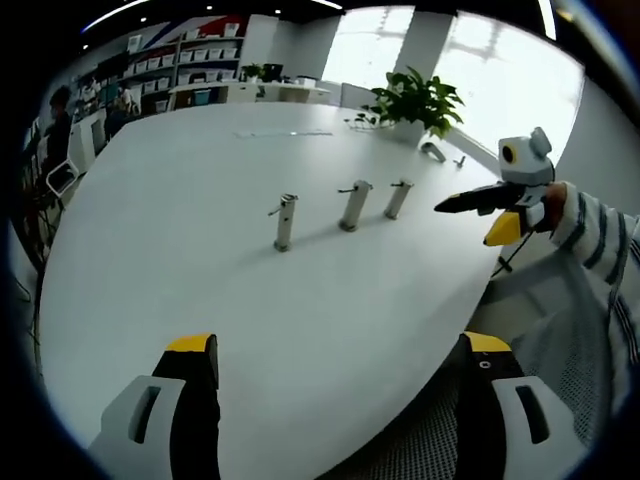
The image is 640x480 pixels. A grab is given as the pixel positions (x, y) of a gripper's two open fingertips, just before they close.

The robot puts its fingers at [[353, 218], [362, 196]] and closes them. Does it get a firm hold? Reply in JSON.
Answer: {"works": true}

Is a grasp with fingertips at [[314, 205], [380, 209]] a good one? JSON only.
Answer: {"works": true}

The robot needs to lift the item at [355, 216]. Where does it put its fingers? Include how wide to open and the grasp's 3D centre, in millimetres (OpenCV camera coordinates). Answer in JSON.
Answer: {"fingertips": [[340, 195], [370, 214]], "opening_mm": 47, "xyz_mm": [26, -49, 258]}

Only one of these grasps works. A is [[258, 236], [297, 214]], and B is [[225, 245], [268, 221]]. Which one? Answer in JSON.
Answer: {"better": "A", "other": "finger_hits_object"}

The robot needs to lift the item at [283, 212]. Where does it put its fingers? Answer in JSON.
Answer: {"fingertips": [[275, 206], [298, 242]]}

